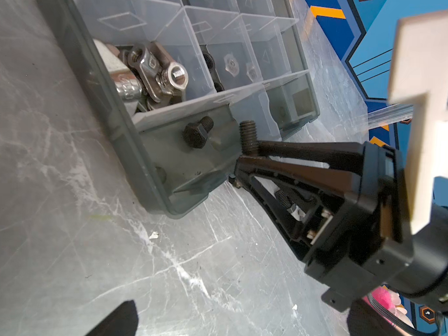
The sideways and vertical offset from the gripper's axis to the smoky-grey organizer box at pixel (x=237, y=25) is 3 millimeters to the left and 123 millimeters up.
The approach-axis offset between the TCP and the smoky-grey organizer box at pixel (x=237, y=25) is 201 millimeters.
